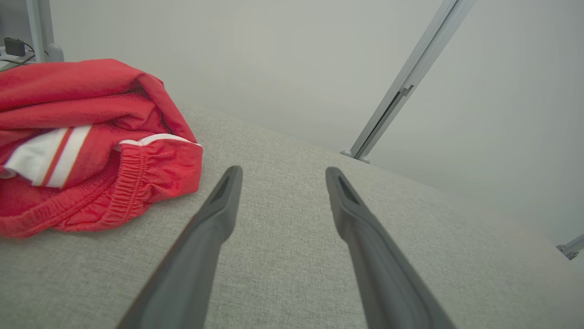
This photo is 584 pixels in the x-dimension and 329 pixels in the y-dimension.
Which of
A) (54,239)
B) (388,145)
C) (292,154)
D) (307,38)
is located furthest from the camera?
(388,145)

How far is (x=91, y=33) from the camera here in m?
0.61

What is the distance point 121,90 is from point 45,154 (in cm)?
7.3

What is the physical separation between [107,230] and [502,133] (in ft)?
3.21

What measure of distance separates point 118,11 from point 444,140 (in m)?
1.03

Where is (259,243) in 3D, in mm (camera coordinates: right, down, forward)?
(-29, 80, 210)

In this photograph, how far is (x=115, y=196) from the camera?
0.526ft

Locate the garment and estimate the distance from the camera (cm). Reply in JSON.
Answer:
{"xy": [82, 146], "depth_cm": 16.2}

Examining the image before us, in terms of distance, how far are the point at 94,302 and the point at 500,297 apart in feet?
1.37

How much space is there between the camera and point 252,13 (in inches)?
22.05

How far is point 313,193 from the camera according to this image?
295 millimetres

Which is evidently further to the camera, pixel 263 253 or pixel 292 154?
pixel 292 154

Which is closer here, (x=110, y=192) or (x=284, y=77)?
(x=110, y=192)

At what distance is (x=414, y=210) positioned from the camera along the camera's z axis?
349mm

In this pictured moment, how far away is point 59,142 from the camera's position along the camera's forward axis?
155 millimetres

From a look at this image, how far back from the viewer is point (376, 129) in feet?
2.38

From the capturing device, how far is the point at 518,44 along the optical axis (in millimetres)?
555

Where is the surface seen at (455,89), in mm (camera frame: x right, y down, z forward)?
(474, -200, 634)
